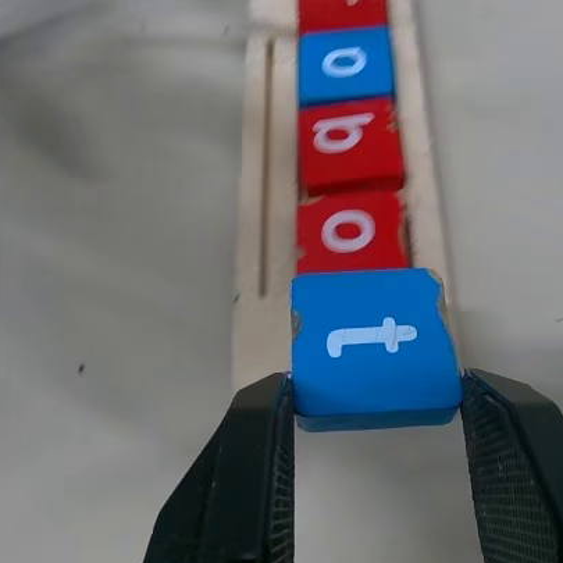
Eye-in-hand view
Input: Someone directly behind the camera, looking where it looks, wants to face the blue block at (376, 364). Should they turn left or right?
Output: right
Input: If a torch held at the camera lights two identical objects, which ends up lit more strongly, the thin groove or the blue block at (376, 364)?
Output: the blue block
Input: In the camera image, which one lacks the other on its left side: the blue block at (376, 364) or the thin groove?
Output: the thin groove
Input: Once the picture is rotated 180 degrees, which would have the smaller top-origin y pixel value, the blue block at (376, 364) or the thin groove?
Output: the blue block
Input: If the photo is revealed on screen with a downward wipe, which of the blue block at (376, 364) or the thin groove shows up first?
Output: the thin groove
